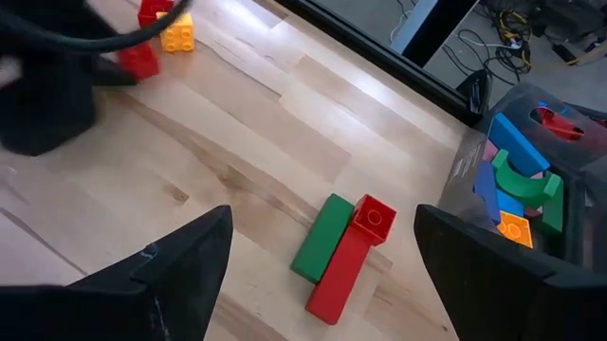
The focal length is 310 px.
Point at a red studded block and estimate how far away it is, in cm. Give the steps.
Location: (137, 60)
Edge pixels: (123, 67), (156, 56)
Span in the image = √((156 - 123)² + (67 - 56)²) = 35 px
True span ≈ 3.0 cm
Distance from the camera = focal length · true span / span in the image = 310 · 3.0 / 35 = 26.6 cm
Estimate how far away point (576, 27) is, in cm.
241.2
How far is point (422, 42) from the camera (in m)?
1.107
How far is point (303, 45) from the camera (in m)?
0.377
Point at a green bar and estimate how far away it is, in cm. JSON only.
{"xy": [310, 261], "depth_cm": 24.3}
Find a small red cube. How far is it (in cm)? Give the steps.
Location: (374, 216)
Edge pixels: (355, 210), (389, 231)
Span in the image = √((389 - 355)² + (231 - 210)²) = 40 px
True span ≈ 3.5 cm
Distance from the camera = focal length · true span / span in the image = 310 · 3.5 / 40 = 27.1 cm
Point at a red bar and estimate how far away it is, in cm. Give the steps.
Location: (327, 299)
Edge pixels: (319, 317), (361, 233)
Span in the image = √((361 - 319)² + (317 - 233)²) = 94 px
True span ≈ 7.5 cm
Distance from the camera = focal length · true span / span in the image = 310 · 7.5 / 94 = 24.7 cm
